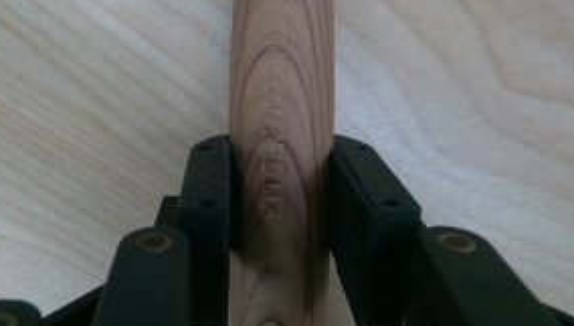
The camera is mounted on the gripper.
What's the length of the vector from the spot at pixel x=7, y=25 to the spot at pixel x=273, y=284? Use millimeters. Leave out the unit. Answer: 97
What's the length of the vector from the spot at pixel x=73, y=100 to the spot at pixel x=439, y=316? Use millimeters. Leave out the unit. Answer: 99
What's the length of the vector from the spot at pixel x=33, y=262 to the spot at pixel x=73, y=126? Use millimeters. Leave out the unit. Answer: 39
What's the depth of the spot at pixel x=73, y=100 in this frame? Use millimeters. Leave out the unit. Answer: 112
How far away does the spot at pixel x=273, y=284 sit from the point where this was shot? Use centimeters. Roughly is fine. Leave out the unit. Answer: 9
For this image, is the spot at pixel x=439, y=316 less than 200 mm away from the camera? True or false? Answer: True.
